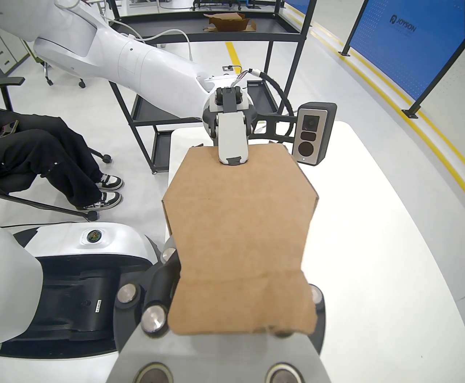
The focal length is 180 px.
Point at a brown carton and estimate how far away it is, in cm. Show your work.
Position in the image: (238, 223)
Opposite edges: (174, 239), (305, 238)
Size in the image = √((305 - 174)² + (239 - 238)²) = 131 px
Real size ≈ 5.6 cm
Distance from the camera = focal length × real size / size in the image = 180 × 5.6 / 131 = 7.7 cm
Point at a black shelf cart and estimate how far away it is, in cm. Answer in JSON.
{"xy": [273, 28], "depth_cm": 72.2}
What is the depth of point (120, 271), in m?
0.60
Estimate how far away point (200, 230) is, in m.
0.08
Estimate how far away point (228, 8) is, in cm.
285.9
